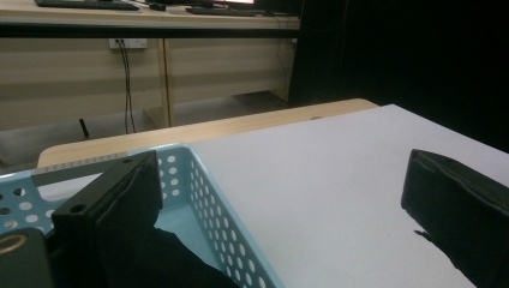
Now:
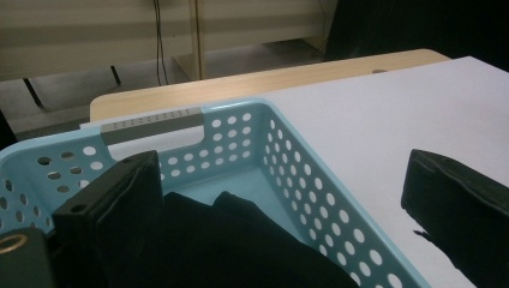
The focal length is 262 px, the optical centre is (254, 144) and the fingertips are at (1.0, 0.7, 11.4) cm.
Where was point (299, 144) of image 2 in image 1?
[206, 179]
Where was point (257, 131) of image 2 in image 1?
[183, 171]
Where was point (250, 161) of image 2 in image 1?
[180, 199]
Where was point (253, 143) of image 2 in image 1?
[181, 182]
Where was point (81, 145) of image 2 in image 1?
[10, 187]
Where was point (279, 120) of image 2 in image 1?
[195, 160]
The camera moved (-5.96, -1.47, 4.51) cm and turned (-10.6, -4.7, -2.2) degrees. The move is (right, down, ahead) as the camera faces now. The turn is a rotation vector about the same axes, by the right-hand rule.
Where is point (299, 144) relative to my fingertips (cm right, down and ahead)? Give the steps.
Match in image 1: (206, 179)
Lens distortion: small
Corrected for the turn = (206, 179) rotated by (10.6, 4.7, 2.2) degrees = (228, 129)
Disparity in x = 228 - 299 = -71 px
Pixels from centre = 228 - 254 = -26 px
Depth = (focal length * move right - pixels from centre * move ahead) / disparity = (262 * (-5.96) - (-26) * 4.51) / (-71) = (-1561.52 - (-117.26)) / (-71) = -1444.26 / (-71) = 20.3 cm
Right of the camera = (x - centre x) * depth / focal length = (299 - 254) * 20.3 / 262 = 3.5 cm
Down from the camera = (y - centre y) * depth / focal length = (144 - 144) * 20.3 / 262 = 0.0 cm
Offset = (right, down, depth) - fingertips = (3.5, 0.0, 20.3) - (1.0, 0.7, 11.4) = (2.5, -0.7, 8.9) cm
Between the fingers? no
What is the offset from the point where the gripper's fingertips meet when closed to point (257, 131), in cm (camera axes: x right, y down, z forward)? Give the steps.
Match in image 1: (183, 171)
Lens distortion: small
Corrected for the turn = (183, 171) rotated by (10.6, 4.7, 2.2) degrees = (206, 120)
Disparity in x = 206 - 257 = -51 px
Pixels from centre = 206 - 254 = -48 px
Depth = (focal length * move right - pixels from centre * move ahead) / disparity = (262 * (-5.96) - (-48) * 4.51) / (-51) = (-1561.52 - (-216.48)) / (-51) = -1345.04 / (-51) = 26.4 cm
Right of the camera = (x - centre x) * depth / focal length = (257 - 254) * 26.4 / 262 = 0.3 cm
Down from the camera = (y - centre y) * depth / focal length = (131 - 144) * 26.4 / 262 = -1.3 cm
Offset = (right, down, depth) - fingertips = (0.3, -1.3, 26.4) - (1.0, 0.7, 11.4) = (-0.7, -2.0, 15.0) cm
Between the fingers? no
